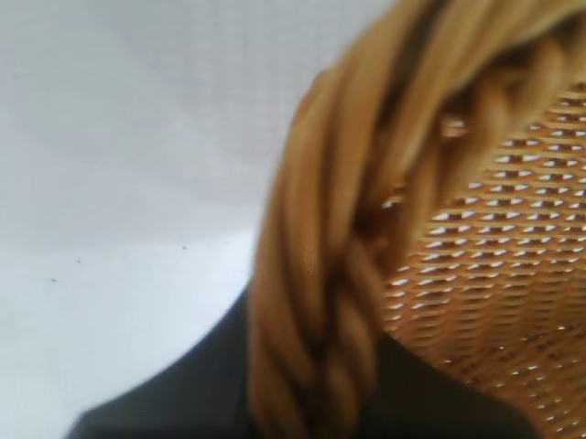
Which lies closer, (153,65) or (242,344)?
(242,344)

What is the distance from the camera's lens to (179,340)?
22.3 centimetres

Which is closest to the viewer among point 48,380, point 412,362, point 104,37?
point 412,362

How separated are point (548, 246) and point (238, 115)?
147 mm

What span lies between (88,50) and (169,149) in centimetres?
4.6

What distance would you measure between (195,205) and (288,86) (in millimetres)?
66

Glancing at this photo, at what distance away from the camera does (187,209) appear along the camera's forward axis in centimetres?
20.5

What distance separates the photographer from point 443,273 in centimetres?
19.6

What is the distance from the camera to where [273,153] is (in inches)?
8.41

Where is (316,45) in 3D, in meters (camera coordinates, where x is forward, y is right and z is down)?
(0.207, 0.008, -0.071)

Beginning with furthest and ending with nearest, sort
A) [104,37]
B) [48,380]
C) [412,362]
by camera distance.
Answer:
[48,380] → [104,37] → [412,362]

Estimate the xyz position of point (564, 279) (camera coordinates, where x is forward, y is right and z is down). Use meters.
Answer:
(0.222, 0.124, 0.034)

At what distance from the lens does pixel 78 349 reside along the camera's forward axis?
0.201 meters

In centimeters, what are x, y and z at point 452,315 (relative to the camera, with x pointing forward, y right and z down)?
(20.7, 6.7, 4.8)

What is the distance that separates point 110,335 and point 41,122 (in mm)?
93

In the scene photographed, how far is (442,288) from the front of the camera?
199 mm

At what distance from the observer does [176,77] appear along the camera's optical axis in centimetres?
18.6

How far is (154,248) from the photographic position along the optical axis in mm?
204

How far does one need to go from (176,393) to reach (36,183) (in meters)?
0.140

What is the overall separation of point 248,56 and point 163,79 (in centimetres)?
3.6

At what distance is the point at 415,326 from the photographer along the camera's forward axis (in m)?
0.203

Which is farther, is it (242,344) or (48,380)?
(48,380)

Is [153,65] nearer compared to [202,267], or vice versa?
[153,65]
